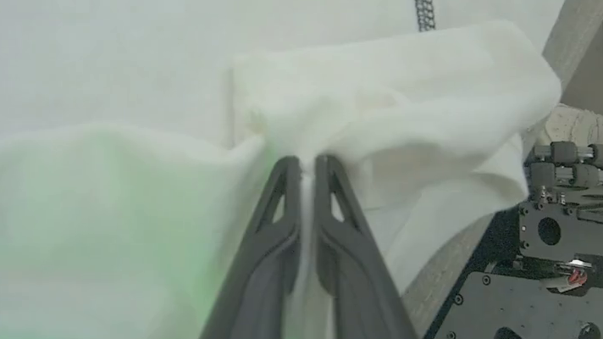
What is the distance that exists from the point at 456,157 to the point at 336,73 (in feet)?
0.147

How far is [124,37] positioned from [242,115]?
0.128ft

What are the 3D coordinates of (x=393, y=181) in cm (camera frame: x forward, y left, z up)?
(12.6, -2.8, -0.4)

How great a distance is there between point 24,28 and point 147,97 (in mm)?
34

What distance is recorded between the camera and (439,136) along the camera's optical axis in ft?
0.402

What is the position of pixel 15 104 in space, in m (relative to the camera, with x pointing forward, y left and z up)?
(0.102, 0.073, 0.016)

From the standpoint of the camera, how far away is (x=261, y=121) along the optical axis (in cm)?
11.7

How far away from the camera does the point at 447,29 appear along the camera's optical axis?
0.150m

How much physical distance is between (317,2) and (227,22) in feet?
0.106

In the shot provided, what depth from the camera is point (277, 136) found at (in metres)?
0.116

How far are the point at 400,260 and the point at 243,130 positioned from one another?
67 millimetres

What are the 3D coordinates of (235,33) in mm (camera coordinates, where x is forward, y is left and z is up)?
(124, 20, 42)

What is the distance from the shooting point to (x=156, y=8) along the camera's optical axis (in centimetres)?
11.4

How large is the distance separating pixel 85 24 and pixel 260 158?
59 mm

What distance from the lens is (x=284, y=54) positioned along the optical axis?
0.125 meters

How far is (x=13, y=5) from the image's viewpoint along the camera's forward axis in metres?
0.099

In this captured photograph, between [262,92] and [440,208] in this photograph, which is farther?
[440,208]

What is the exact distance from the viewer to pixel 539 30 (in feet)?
0.548

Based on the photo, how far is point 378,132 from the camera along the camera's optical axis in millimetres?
117
